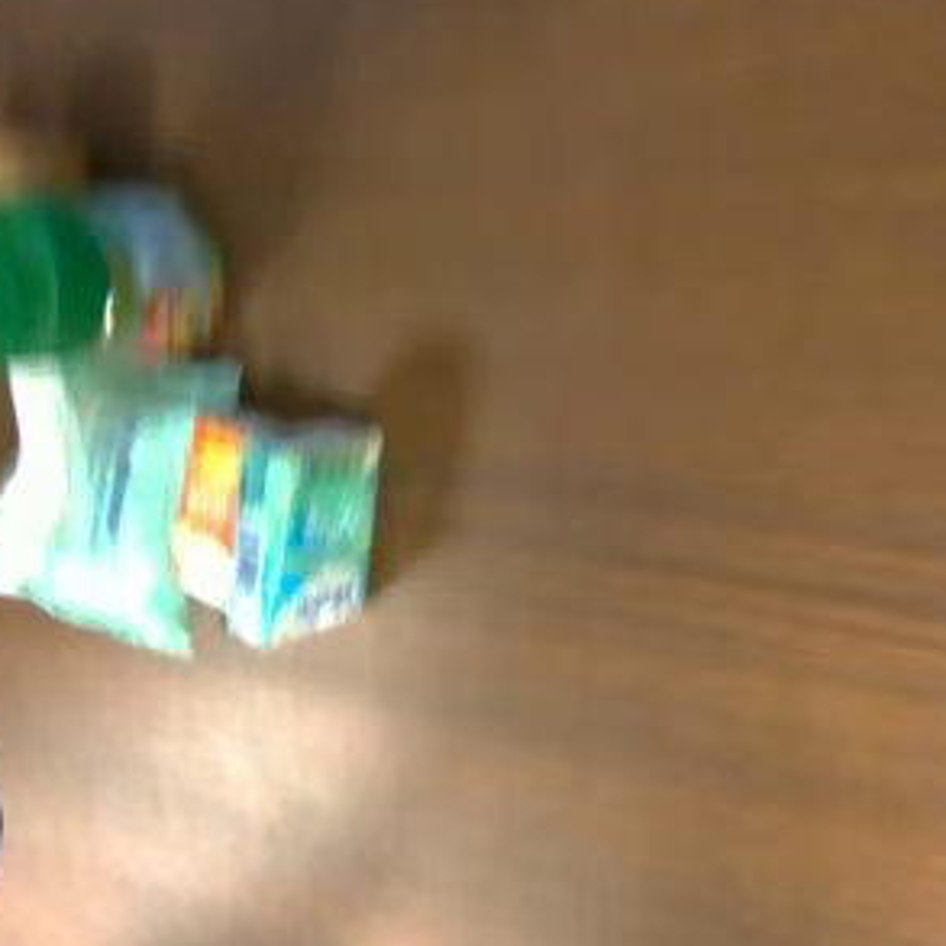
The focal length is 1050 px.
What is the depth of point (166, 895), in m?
0.515
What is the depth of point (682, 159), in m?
0.331
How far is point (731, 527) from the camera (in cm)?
34.0
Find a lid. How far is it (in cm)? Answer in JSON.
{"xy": [27, 269], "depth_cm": 37.1}
